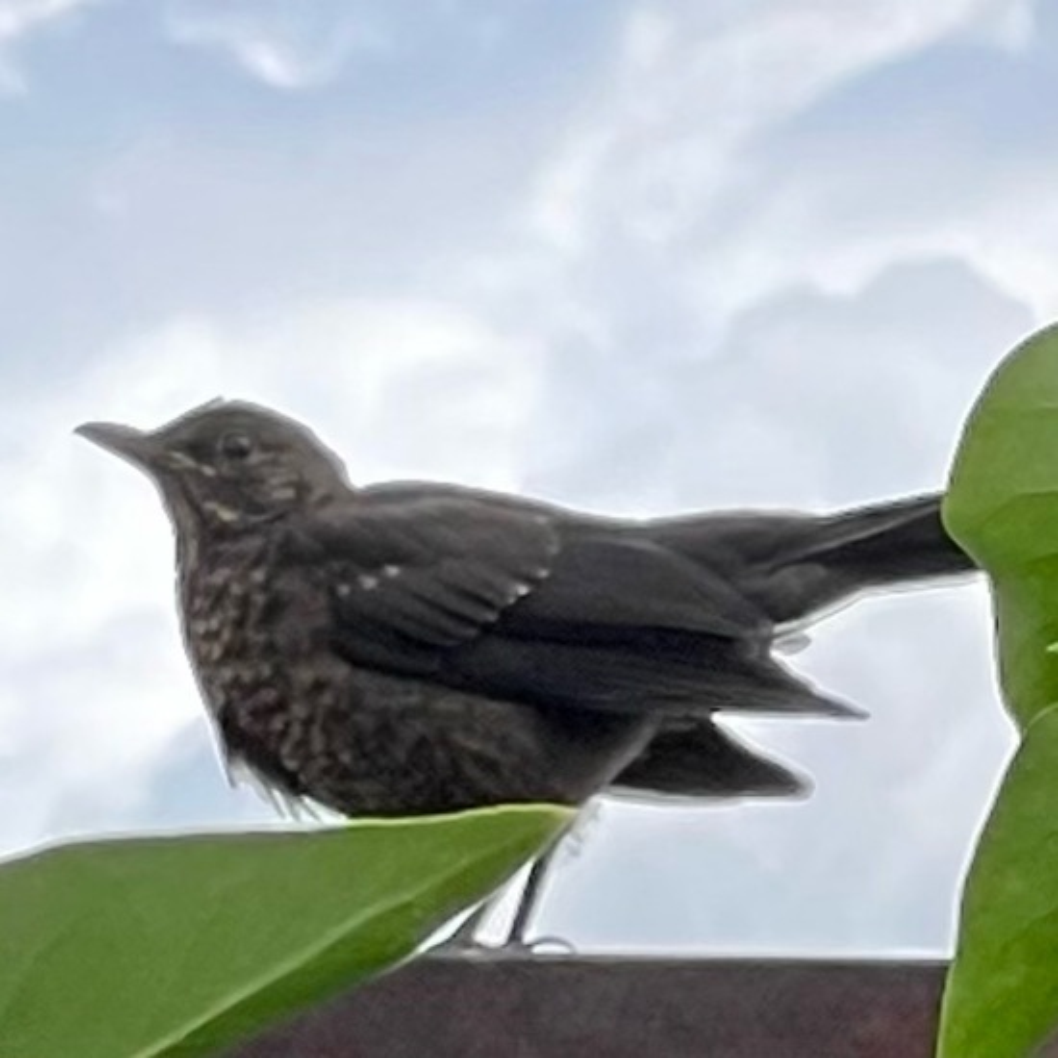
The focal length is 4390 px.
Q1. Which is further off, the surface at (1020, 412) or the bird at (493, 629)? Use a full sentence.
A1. Of the pair the surface at (1020, 412) and the bird at (493, 629), the one farther out is the bird at (493, 629).

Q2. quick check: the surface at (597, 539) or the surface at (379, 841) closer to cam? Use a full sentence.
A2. Of the surface at (597, 539) and the surface at (379, 841), nearest the camera position is the surface at (379, 841).

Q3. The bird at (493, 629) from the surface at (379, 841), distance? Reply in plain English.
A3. Straight-line distance, the bird at (493, 629) to the surface at (379, 841): 66.3 cm.

